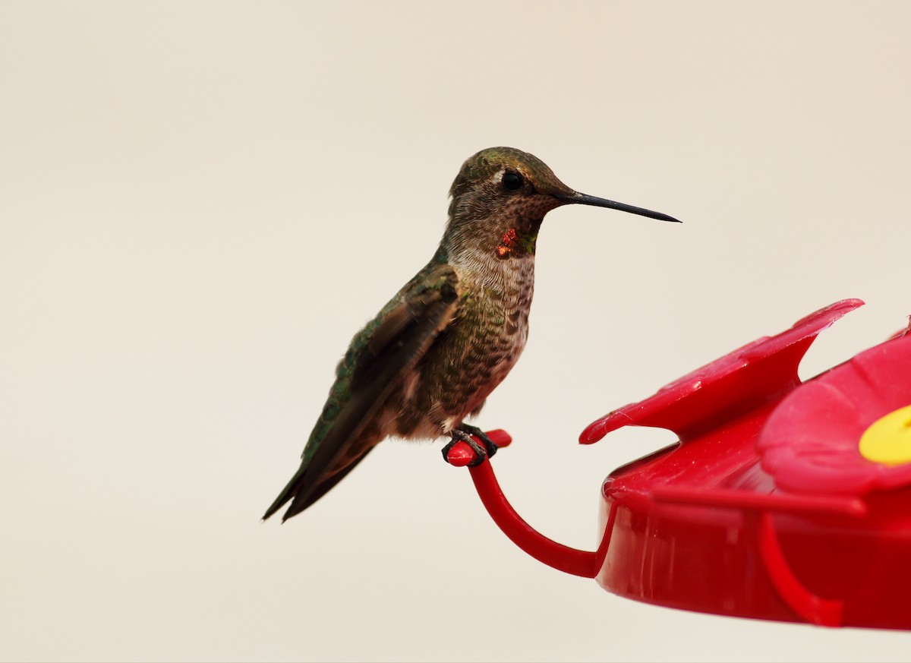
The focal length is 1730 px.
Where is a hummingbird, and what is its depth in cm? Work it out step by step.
Position in the image: (441, 326)
Endpoints: (284, 519), (550, 169)
Span in pixels = sqrt((550 - 284)**2 + (519 - 169)**2) = 440 px
Actual span ~ 7.3 cm
Distance = focal length * actual span / span in pixels = 1730 * 7.3 / 440 = 28.7 cm
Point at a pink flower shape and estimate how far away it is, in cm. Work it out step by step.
Position in the image: (724, 384)
Endpoints: (582, 442), (861, 302)
Span in pixels = sqrt((861 - 582)**2 + (442 - 302)**2) = 312 px
Actual span ~ 4.2 cm
Distance = focal length * actual span / span in pixels = 1730 * 4.2 / 312 = 23.3 cm
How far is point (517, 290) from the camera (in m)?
0.287
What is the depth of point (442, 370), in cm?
28.6
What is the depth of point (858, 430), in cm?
21.3
